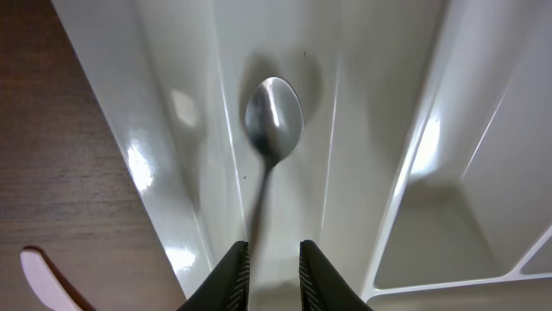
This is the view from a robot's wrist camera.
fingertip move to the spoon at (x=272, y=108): left 0.0 inches, up 1.4 inches, forward 2.2 inches
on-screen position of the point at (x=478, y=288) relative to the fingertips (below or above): below
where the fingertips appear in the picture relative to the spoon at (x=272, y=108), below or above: below
